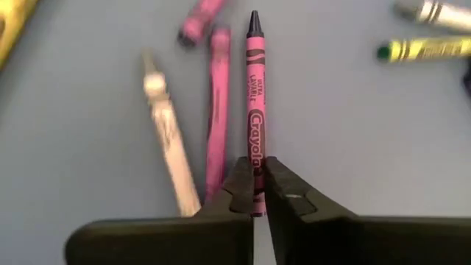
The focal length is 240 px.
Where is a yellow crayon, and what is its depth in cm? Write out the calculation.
Position in the image: (438, 48)
Edges: (423, 38), (424, 59)
Apparent size = √((424 − 423)² + (59 − 38)²) = 21 px
Physical size ≈ 1.1 cm
Depth = focal length × physical size / apparent size = 240 × 1.1 / 21 = 12.6 cm
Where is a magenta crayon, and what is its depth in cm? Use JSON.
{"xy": [255, 37], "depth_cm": 10.3}
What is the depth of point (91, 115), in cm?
9.6
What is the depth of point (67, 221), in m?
0.10
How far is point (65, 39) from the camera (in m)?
0.09
